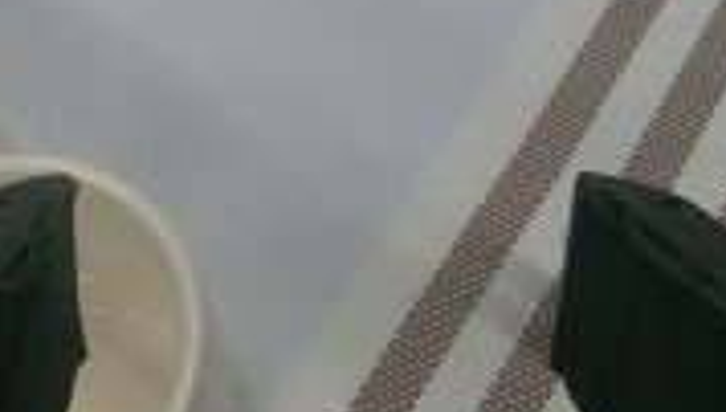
Q: Camera-to-pixel 483,18 range? A rough figure will do.
A: 0.23 meters
Q: What's the camera's distance to pixel 328,307? A rough figure will do.
A: 0.20 meters
Q: What's the distance from my viewpoint to pixel 283,234? A rough figure will do.
A: 0.21 meters
Q: If you measured straight from pixel 108,71 to pixel 483,18 with a ruler, what would you get? A rough figure will do.
A: 0.10 meters
Q: Report the depth value at pixel 467,312. A rough figure will do.
A: 0.20 meters
Q: If I'm looking through this camera, how far away is pixel 112,152? A rough figure will do.
A: 0.22 meters
Q: Tell me the distance from the viewpoint to pixel 462,124. A rough figure will do.
A: 0.22 meters
